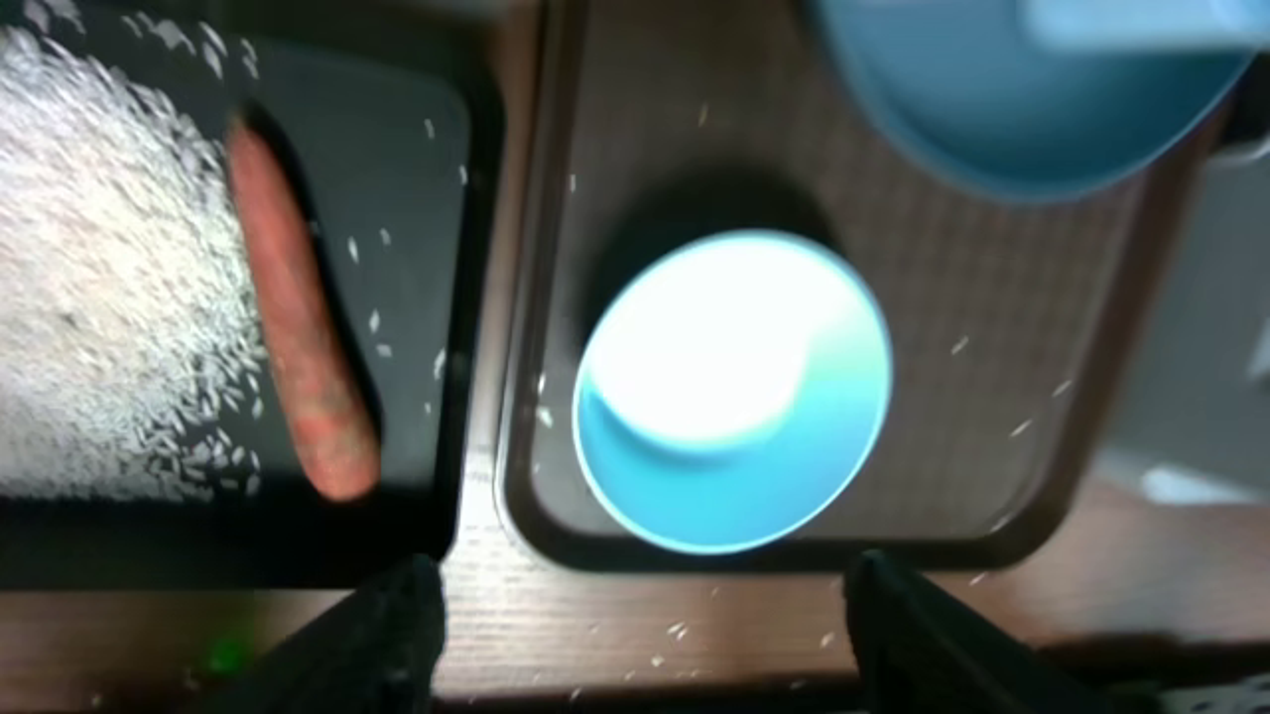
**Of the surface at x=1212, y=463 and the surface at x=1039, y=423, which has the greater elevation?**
surface at x=1212, y=463

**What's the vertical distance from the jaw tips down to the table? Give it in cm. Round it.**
17

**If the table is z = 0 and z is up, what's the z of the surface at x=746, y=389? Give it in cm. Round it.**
0

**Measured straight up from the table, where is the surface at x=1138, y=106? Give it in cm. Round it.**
3

